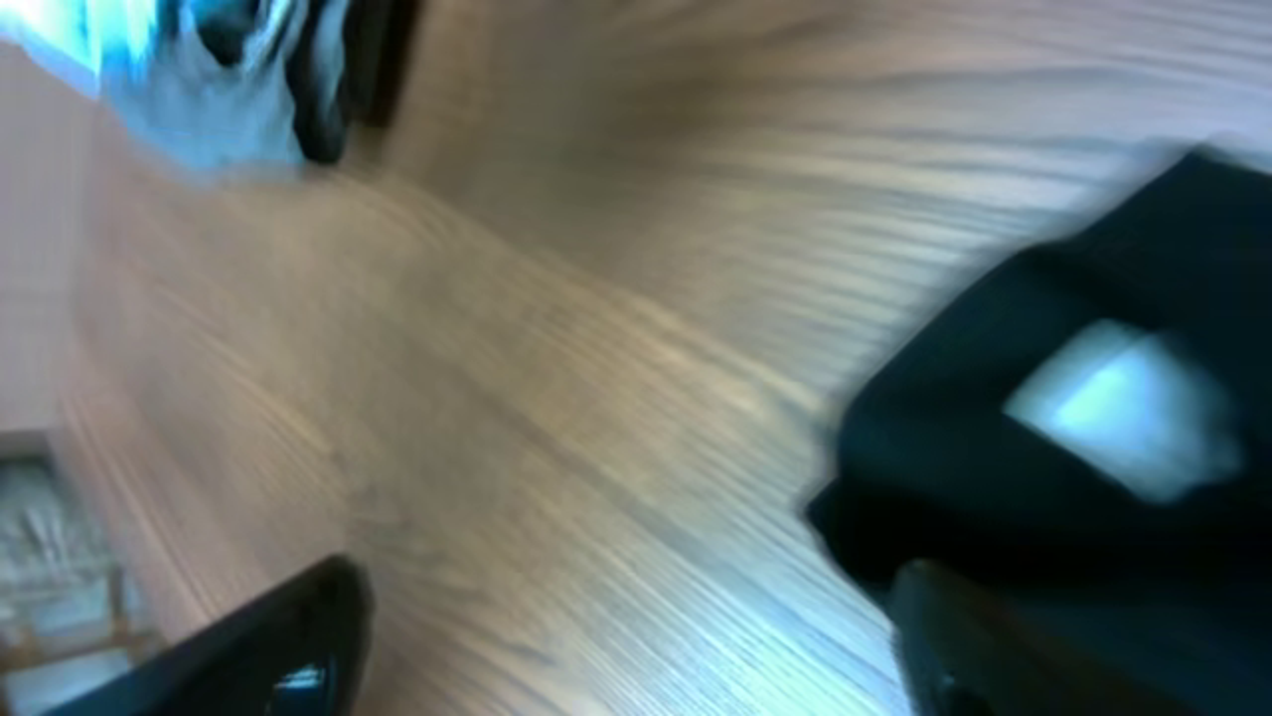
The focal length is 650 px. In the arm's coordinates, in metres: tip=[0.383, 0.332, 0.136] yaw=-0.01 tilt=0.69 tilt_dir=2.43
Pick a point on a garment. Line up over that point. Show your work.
Garment: pixel (1133, 573)
Spot straight below the gripper: (854, 460)
Error right in the image: about 0.073 m
Error up in the image: about -0.024 m
Image right, in the arm's axes = (cos(yaw), sin(yaw)) = (cos(-0.01), sin(-0.01)) = (1.000, -0.010)
Image up, in the arm's axes = (-sin(yaw), cos(yaw)) = (0.010, 1.000)
Move = error right * image right + error up * image up = 0.073 * (1.000, -0.010) + (-0.024) * (0.010, 1.000) = (0.073, -0.025) m
Target = tip + move = (0.383, 0.332) + (0.073, -0.025) = (0.456, 0.307) m
Length of the move = sqrt(0.073^2 + (-0.025)^2) = 0.077 m
Already lined up (within 0.02 m)? 0.077 >= 0.02, so no
